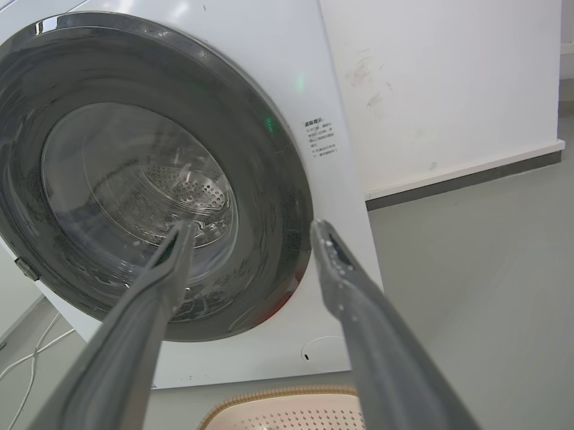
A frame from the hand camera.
Quick one: depth of the surface at (57, 128)?
[a] 35.7 centimetres [b] 16.9 centimetres

[a] 35.7 centimetres

distance the surface at (291, 96) and the surface at (201, 193)
[a] 68.5 centimetres [b] 121.6 centimetres [c] 38.6 centimetres [d] 21.7 centimetres

[d] 21.7 centimetres

Estimate the true distance between the surface at (438, 49) and the surface at (57, 128).
[a] 387.7 centimetres [b] 190.0 centimetres [c] 93.1 centimetres [d] 45.6 centimetres

[c] 93.1 centimetres

Estimate how far from the lens the surface at (438, 49) is.
[a] 47.9 centimetres [b] 84.4 centimetres

[b] 84.4 centimetres

